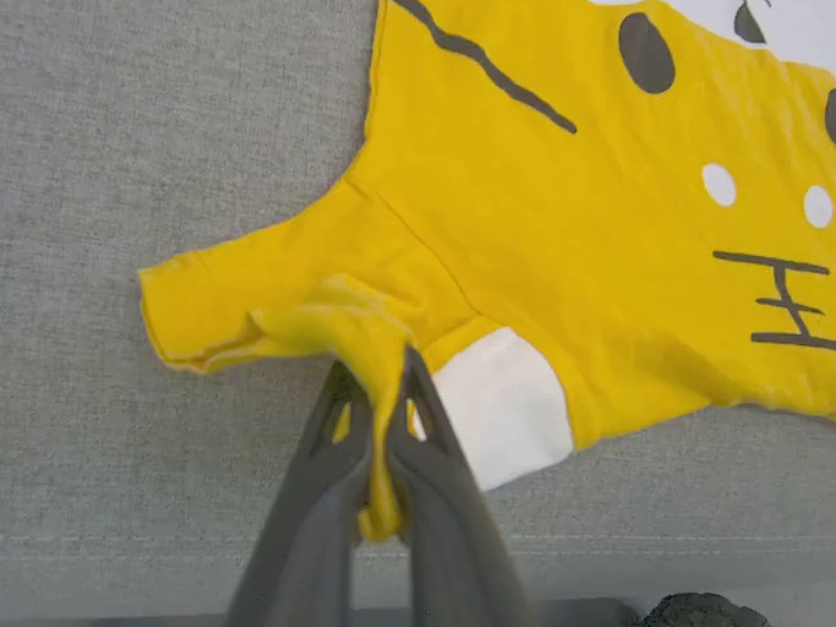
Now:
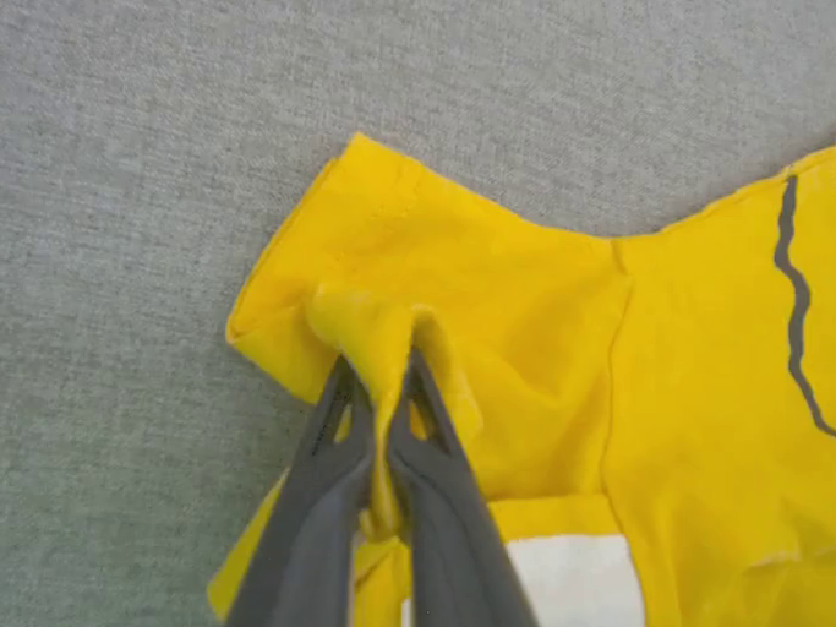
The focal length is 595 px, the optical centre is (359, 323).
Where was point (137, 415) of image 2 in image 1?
[247, 222]
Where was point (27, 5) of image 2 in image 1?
out of view
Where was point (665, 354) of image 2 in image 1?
[598, 186]
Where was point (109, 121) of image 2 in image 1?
[215, 38]
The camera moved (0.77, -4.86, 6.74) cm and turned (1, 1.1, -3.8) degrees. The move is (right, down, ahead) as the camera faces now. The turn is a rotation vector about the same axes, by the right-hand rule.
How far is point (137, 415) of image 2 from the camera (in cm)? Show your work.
In image 1: (247, 222)
Lens distortion: small
Without the rotation = (247, 222) rotated by (-1, -1.1, 3.8) degrees = (242, 225)
Parallax in y = 225 - 415 = -190 px
Pixels from centre = 225 - 323 = -98 px
Depth = (focal length * move down - pixels from centre * move ahead) / parallax = (595 * (-4.86) - (-98) * 6.74) / (-190) = (-2891.7 - (-660.52)) / (-190) = -2231.18 / (-190) = 11.7 cm
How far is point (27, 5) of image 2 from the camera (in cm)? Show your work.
In image 1: out of view, so can't triangulate
Depth ≈ 11.7 cm
